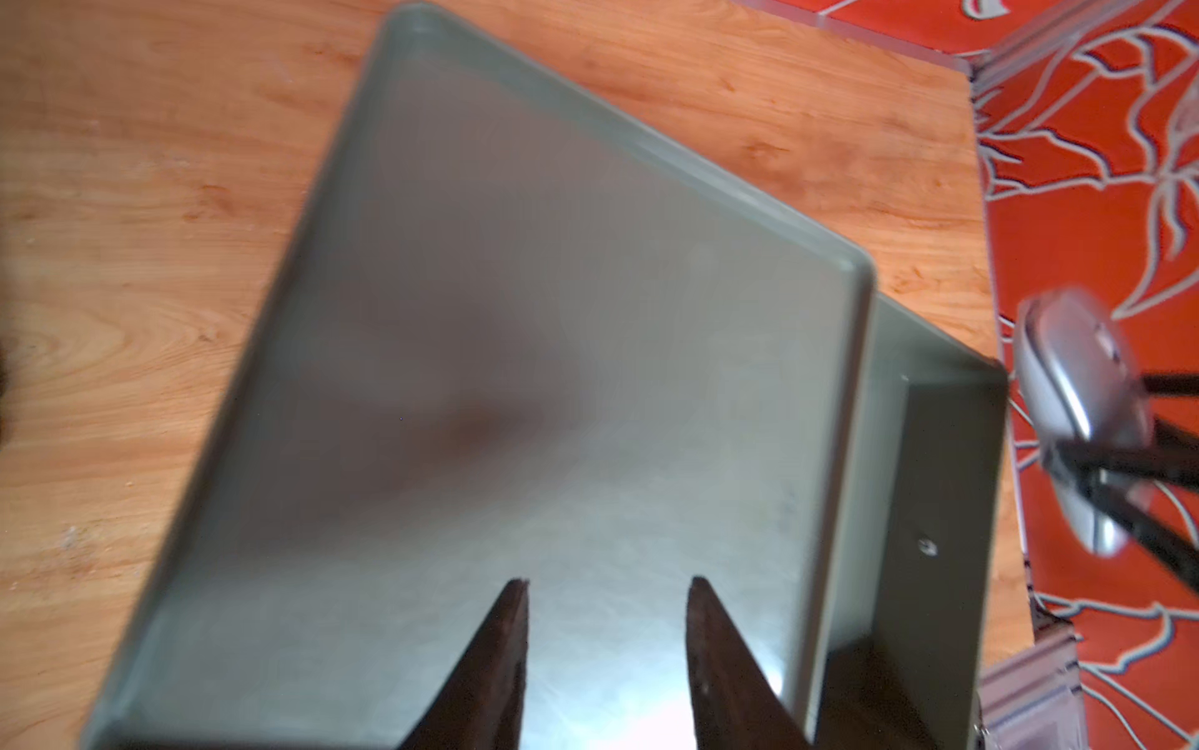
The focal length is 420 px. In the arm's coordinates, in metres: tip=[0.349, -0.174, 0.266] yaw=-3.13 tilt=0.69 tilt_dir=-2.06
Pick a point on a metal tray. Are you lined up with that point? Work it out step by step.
Metal tray: at (547, 379)
Going straight down, the gripper lands at: (559, 551)
Error right in the picture ≈ -0.004 m
Error up in the picture ≈ 0.051 m
Picture right, in the arm's axes = (cos(yaw), sin(yaw)) = (cos(-3.13), sin(-3.13)) = (-1.000, -0.012)
Picture up, in the arm's axes = (-sin(yaw), cos(yaw)) = (0.012, -1.000)
Move = error right × picture right + error up × picture up = -0.004 × (-1.000, -0.012) + 0.051 × (0.012, -1.000) = (0.005, -0.051) m
New position = tip + move = (0.349, -0.174) + (0.005, -0.051) = (0.354, -0.225) m
Distance to move = √(0.005² + (-0.051)²) = 0.051 m
Lined up (within 0.02 m)? 0.051 ≥ 0.02, so no
